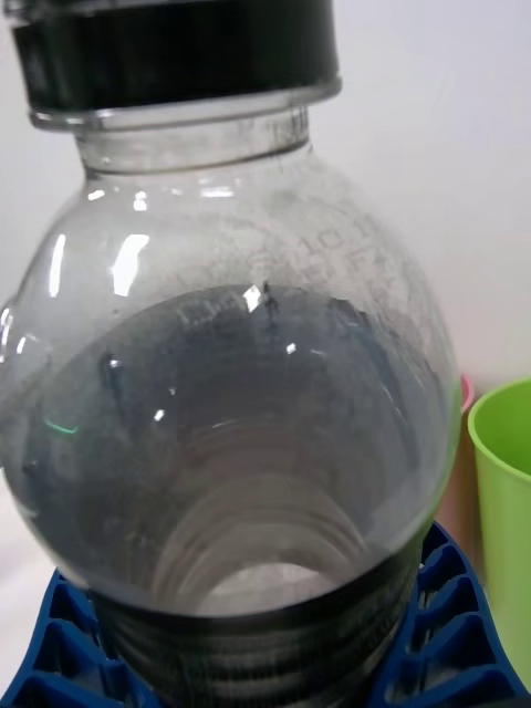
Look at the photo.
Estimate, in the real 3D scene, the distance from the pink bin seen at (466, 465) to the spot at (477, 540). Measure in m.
roughly 0.085 m
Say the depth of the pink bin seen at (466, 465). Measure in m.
roughly 0.356 m
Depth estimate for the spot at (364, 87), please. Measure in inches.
roughly 15.3 in
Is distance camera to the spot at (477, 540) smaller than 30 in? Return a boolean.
true
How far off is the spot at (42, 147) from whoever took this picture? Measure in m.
roughly 0.573 m
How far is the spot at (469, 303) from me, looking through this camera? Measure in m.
roughly 0.402 m
